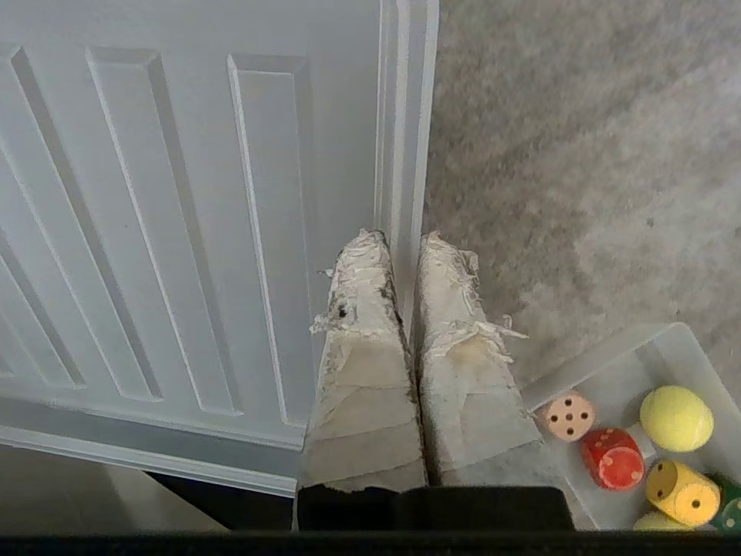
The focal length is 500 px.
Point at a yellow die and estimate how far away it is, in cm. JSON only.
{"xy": [681, 491], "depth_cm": 50.2}
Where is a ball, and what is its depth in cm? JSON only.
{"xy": [677, 415], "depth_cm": 49.2}
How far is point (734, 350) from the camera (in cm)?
54.0
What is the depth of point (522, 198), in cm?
54.0
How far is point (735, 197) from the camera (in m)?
0.528
